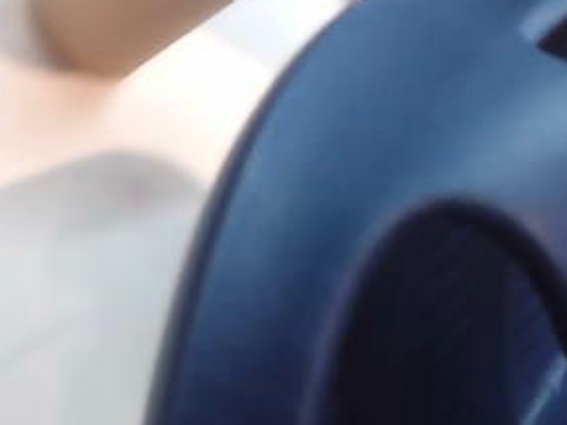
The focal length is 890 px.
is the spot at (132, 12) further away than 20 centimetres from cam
Yes

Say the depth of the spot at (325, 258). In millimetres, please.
Looks like 92 millimetres.

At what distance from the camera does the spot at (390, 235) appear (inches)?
Around 3.7 inches.

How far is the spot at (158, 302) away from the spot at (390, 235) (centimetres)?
Approximately 27.4 centimetres.

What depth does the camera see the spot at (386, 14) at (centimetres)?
Close to 10.4 centimetres.

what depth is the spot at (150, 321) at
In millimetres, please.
About 353 millimetres from the camera.

